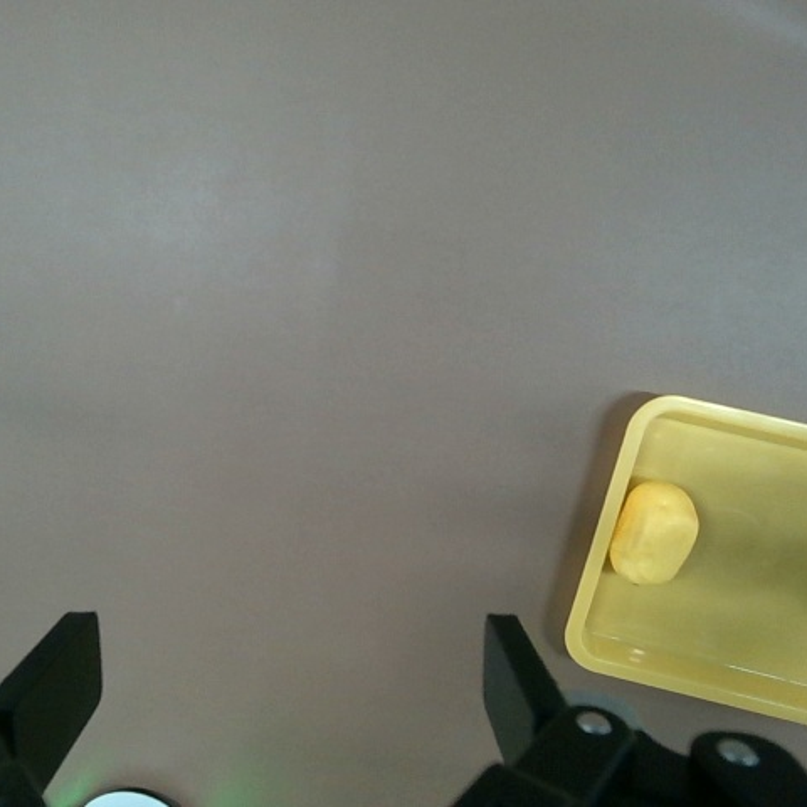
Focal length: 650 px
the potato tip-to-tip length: 9 centimetres.
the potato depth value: 56 centimetres.
